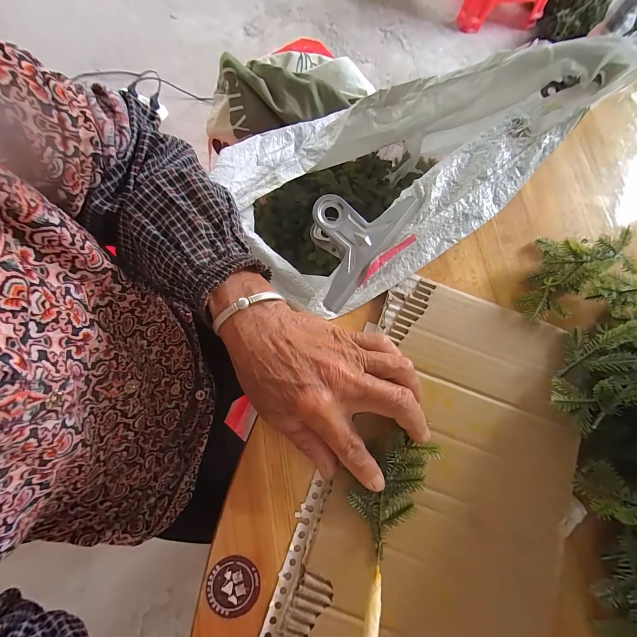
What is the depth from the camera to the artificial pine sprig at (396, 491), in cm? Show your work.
Edge pixels: (439, 448), (374, 547)
True size across the view ≈ 8.0 cm
Size in pixels = √((439 - 374)² + (547 - 448)²) = 118 px
Focal length ≈ 290 px
Distance = focal length · true size / size in pixels = 290 · 8.0 / 118 = 19.7 cm
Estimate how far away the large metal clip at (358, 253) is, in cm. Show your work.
Edge pixels: (414, 196), (327, 310)
True size across the view ≈ 12.6 cm
Size in pixels = √((414 - 327)² + (310 - 196)²) = 143 px
Distance = focal length · true size / size in pixels = 290 · 12.6 / 143 = 25.6 cm
